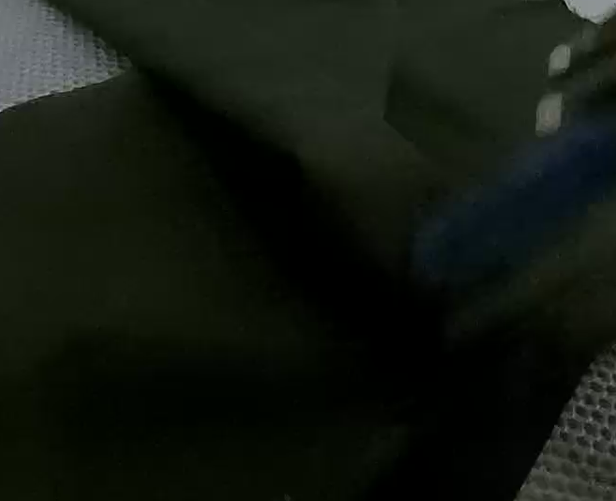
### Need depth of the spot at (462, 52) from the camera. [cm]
28.6 centimetres

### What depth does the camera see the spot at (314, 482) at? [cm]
12.1 centimetres

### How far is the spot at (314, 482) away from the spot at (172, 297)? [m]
0.060 metres

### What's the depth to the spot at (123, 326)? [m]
0.138 metres

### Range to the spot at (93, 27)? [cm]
25.6 centimetres

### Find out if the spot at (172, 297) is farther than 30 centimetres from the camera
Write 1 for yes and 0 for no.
0

